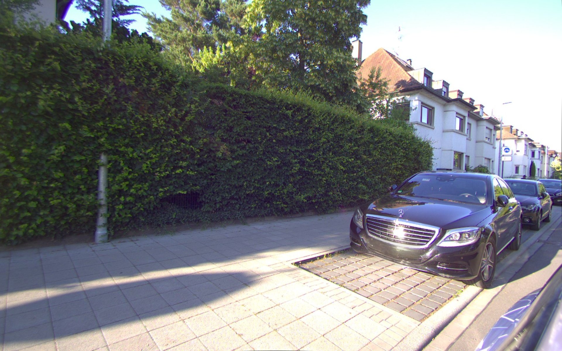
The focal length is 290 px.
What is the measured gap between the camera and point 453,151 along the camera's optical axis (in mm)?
22603

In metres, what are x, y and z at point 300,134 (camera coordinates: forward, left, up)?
(7.21, -0.57, 0.89)

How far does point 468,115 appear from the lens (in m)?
24.6

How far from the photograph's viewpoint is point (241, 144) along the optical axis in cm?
630

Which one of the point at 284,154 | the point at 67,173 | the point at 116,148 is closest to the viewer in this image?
the point at 67,173

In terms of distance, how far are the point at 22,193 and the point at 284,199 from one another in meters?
4.96

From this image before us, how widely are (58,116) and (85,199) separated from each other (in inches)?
48.0

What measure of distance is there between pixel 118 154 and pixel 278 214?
3.96 meters

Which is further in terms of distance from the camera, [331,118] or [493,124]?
[493,124]

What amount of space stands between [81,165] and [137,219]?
4.01 feet

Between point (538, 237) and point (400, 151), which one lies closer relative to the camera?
point (538, 237)

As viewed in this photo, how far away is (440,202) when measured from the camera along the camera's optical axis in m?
4.41

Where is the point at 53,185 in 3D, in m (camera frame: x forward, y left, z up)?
(4.25, 3.27, -0.19)

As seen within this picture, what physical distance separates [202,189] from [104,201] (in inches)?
70.8

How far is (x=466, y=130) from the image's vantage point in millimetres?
24294

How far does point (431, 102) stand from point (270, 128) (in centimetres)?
1860

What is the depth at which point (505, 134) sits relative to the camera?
42249mm

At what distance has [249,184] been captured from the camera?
21.7 ft

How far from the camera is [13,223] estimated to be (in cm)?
405

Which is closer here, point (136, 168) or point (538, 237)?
point (136, 168)

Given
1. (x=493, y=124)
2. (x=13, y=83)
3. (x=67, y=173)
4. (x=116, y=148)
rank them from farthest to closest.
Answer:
1. (x=493, y=124)
2. (x=116, y=148)
3. (x=67, y=173)
4. (x=13, y=83)

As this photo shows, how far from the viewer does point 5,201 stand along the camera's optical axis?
3896mm

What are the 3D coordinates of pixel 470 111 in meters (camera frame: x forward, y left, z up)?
(26.14, -17.41, 5.28)
